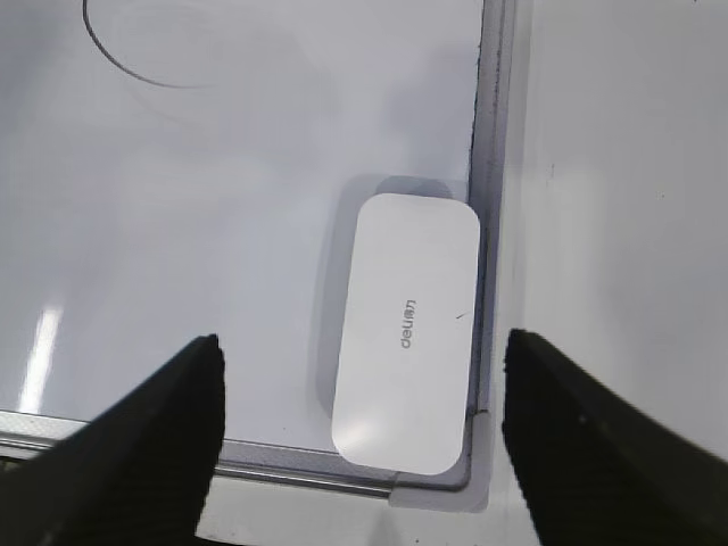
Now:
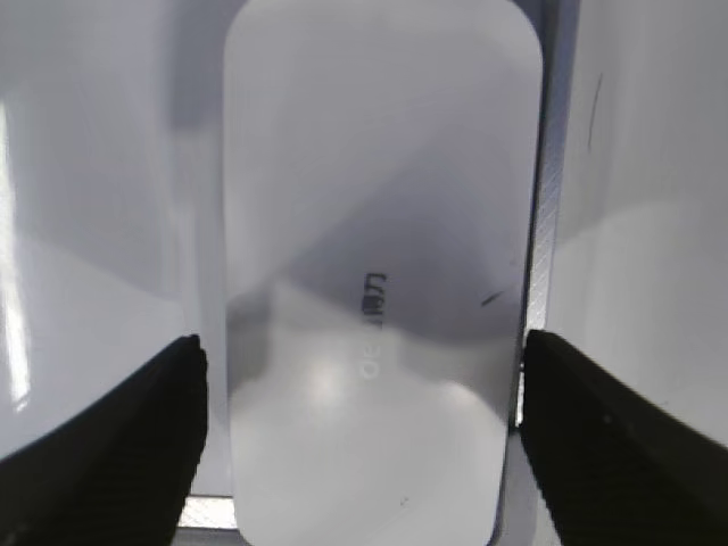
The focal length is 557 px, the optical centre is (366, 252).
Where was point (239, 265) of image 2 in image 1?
[353, 293]
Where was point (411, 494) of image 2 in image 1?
[420, 417]
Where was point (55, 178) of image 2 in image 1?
[261, 266]
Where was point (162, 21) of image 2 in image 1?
[324, 204]
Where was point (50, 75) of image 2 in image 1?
[271, 222]
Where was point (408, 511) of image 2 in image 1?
[418, 428]
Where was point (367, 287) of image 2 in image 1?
[407, 306]
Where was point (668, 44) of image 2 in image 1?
[546, 231]
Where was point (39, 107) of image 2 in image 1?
[262, 234]
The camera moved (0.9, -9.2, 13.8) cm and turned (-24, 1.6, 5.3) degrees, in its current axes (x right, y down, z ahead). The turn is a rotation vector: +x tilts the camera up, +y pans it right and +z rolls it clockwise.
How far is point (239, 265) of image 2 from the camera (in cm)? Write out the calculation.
Match in image 1: (353, 293)
Lens distortion: small
Without the rotation = (353, 293) rotated by (24, -1.6, -5.3) degrees = (329, 54)
Disparity in y = 54 − 265 = -211 px
Pixels from centre = 54 − 252 = -198 px
Depth = (focal length × move down − pixels from centre × move ahead) / disparity = (557 × (-9.2) − (-198) × 13.8) / (-211) = (-5124.4 − (-2732.4)) / (-211) = -2392 / (-211) = 11.3 cm
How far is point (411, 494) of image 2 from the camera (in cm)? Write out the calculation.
Match in image 1: (420, 417)
Lens distortion: small
Without the rotation = (420, 417) rotated by (24, -1.6, -5.3) degrees = (406, 174)
Disparity in y = 174 − 494 = -320 px
Pixels from centre = 174 − 252 = -78 px
Depth = (focal length × move down − pixels from centre × move ahead) / disparity = (557 × (-9.2) − (-78) × 13.8) / (-320) = (-5124.4 − (-1076.4)) / (-320) = -4048 / (-320) = 12.7 cm
